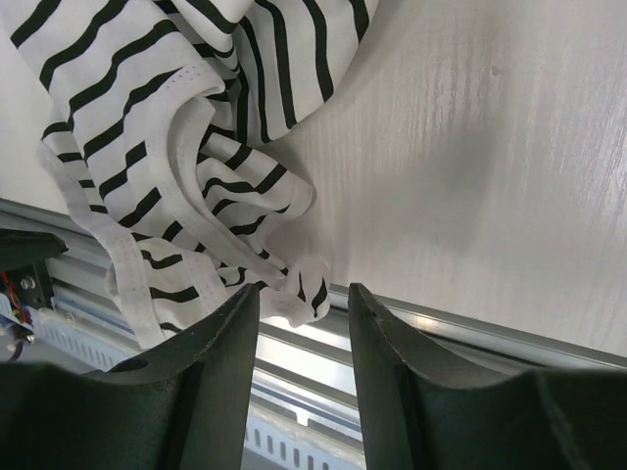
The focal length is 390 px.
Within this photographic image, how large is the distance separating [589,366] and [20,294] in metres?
0.473

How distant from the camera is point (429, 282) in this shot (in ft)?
0.588

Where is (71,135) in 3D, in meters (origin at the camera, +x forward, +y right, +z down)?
(0.220, -0.140, -0.059)

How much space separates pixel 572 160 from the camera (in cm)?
13.6

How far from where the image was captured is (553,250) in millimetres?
149

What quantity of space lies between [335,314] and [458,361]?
138 mm

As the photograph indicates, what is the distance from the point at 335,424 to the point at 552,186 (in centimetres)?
18.2

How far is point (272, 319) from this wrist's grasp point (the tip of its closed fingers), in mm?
96

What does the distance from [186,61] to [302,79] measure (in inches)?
1.81

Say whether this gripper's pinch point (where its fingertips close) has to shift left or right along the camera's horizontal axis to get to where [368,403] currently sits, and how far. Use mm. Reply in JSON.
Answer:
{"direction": "right", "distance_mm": 18}

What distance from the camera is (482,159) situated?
0.150 meters

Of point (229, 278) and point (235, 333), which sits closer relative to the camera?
point (235, 333)

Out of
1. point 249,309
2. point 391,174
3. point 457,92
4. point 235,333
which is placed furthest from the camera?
point 391,174

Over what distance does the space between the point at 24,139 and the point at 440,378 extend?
0.369 metres

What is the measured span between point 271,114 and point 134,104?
57 mm

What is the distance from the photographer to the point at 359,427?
0.228 m

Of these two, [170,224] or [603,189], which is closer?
[603,189]

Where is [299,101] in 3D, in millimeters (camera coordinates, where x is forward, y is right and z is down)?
(163, -6, -58)

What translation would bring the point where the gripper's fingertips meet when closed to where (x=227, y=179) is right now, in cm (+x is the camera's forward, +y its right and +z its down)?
(2.7, -3.6, -4.7)

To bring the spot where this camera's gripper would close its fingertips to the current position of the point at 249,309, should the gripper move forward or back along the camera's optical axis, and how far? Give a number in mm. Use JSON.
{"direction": "back", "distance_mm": 30}

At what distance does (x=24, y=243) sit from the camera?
0.557 ft

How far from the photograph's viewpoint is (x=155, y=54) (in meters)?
0.149

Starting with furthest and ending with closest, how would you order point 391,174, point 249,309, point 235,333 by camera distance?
1. point 391,174
2. point 249,309
3. point 235,333

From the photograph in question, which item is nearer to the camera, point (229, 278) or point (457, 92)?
point (457, 92)

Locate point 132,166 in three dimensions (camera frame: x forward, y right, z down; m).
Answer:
(0.165, -0.078, -0.031)

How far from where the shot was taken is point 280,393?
0.832 ft

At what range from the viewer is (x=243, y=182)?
0.584ft
